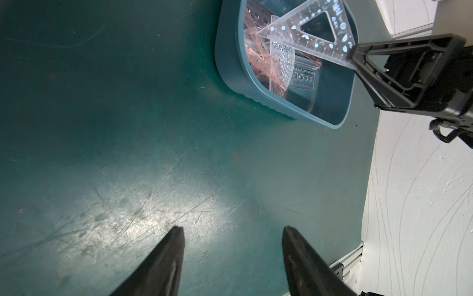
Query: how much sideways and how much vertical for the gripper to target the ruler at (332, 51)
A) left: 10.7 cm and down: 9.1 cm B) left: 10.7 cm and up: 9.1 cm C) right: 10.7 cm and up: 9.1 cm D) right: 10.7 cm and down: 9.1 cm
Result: C
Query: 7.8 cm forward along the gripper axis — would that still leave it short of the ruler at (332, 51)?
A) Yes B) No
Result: A
